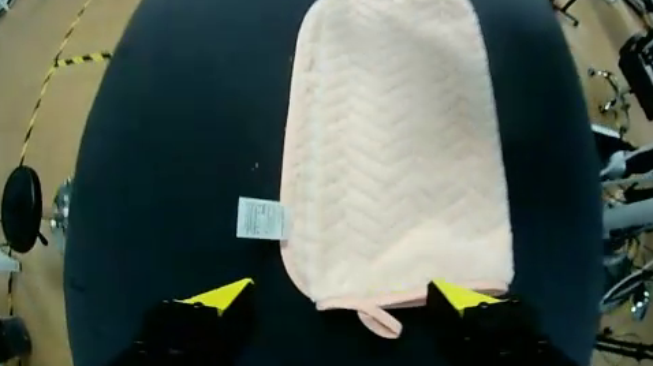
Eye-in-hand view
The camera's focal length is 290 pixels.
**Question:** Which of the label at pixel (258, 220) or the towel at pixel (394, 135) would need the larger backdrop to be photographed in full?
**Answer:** the towel

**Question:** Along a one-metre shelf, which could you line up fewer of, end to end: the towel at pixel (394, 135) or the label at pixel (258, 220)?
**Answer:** the towel

